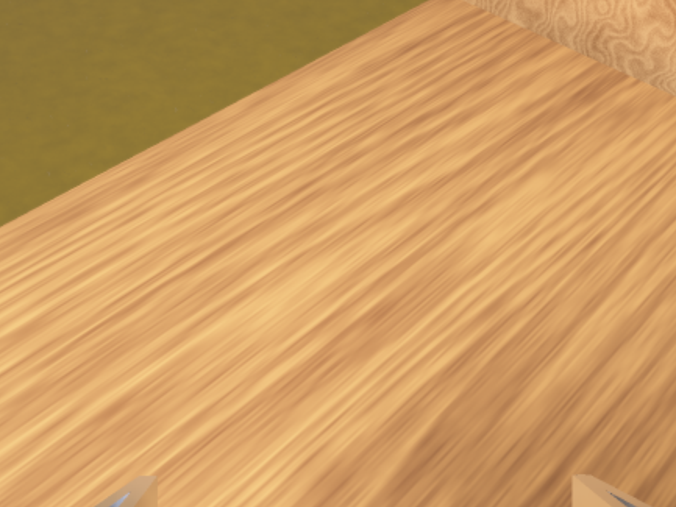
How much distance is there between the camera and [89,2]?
2.498 metres

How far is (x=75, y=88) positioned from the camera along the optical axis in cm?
217.1

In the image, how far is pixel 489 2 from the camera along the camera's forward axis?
2.210 feet

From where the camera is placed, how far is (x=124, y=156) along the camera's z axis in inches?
77.93

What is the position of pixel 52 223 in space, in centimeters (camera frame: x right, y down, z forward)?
(-15.5, -1.6, 44.1)

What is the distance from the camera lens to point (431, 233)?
0.454m

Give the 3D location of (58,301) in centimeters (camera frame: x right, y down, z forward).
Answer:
(-13.8, 2.4, 40.2)

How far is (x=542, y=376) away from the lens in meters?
0.388

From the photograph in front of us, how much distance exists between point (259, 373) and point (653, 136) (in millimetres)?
317

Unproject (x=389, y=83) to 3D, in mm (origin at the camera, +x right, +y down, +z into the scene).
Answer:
(35, -117, 559)

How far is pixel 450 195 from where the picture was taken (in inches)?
18.84

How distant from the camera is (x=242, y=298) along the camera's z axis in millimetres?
411

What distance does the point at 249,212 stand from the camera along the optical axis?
457 mm

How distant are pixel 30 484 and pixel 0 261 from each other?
0.441 ft
